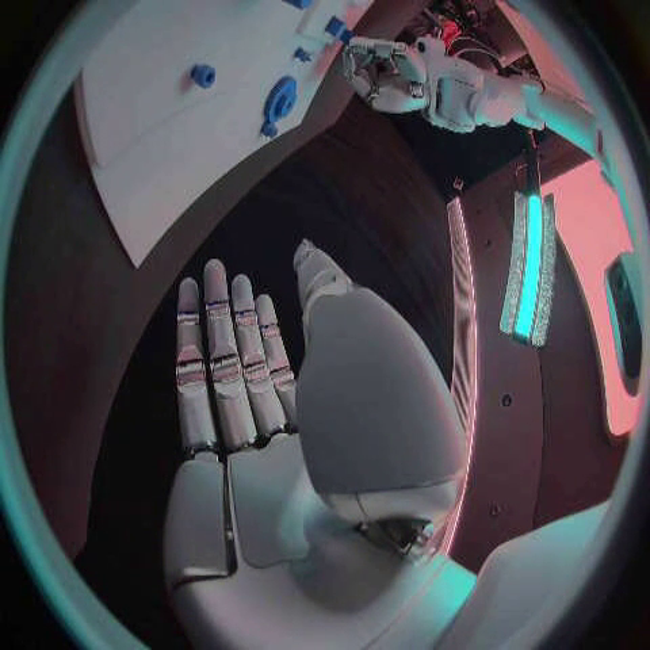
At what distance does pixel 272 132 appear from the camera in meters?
0.213
